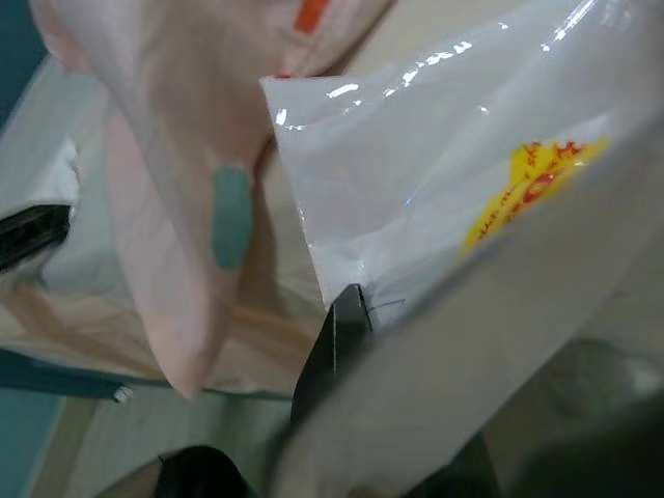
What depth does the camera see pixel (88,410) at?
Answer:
92.7 centimetres from the camera.
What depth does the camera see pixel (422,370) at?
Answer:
7.7 centimetres from the camera.
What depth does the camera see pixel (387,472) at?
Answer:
6.3 centimetres from the camera.
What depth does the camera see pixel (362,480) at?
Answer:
6.3 centimetres from the camera.
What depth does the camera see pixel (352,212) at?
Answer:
11.5 centimetres from the camera.
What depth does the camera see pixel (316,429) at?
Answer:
7.0 centimetres from the camera.
